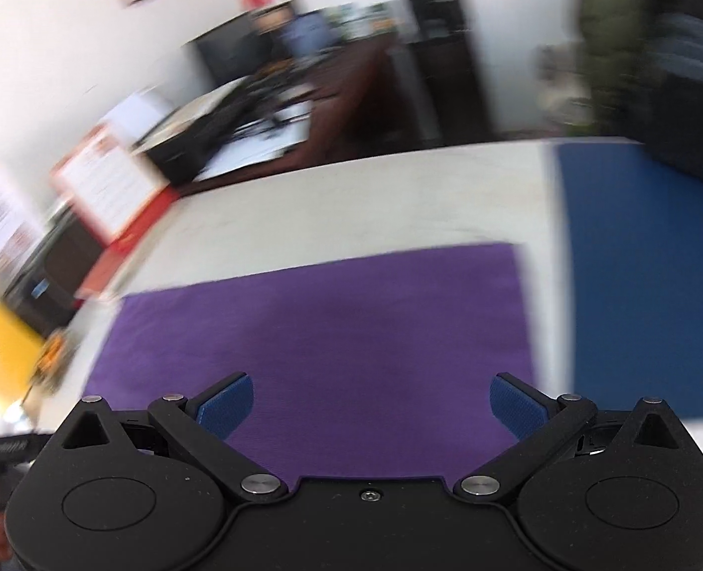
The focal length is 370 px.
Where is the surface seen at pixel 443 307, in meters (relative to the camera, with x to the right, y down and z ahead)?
(0.084, 0.020, 0.333)

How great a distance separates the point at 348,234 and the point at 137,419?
0.394m

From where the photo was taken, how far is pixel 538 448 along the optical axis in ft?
0.205

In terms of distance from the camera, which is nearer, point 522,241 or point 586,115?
point 522,241

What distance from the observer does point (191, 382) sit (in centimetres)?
39.8

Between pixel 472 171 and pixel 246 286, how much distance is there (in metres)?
0.330

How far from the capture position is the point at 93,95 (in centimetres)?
92.9

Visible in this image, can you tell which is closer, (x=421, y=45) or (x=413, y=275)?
(x=413, y=275)

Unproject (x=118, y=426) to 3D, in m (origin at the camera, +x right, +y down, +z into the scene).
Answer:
(-0.055, 0.033, 0.071)

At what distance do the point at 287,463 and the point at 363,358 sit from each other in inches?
4.58

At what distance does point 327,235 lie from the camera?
1.564 feet

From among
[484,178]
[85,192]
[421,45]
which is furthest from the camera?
[421,45]

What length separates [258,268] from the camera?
489 millimetres

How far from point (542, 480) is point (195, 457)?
66 mm

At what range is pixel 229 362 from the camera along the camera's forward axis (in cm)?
39.4

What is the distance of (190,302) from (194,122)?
1.944 feet

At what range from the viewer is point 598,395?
0.223 metres

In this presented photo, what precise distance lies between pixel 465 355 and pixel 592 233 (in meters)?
0.185

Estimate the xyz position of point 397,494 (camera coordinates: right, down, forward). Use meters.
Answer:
(0.007, 0.035, 0.055)

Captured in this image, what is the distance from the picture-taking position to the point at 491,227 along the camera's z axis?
1.229 ft

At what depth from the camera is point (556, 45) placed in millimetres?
1295

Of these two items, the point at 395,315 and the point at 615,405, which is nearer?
the point at 615,405

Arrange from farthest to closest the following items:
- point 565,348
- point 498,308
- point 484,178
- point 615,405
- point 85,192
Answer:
1. point 85,192
2. point 484,178
3. point 498,308
4. point 565,348
5. point 615,405
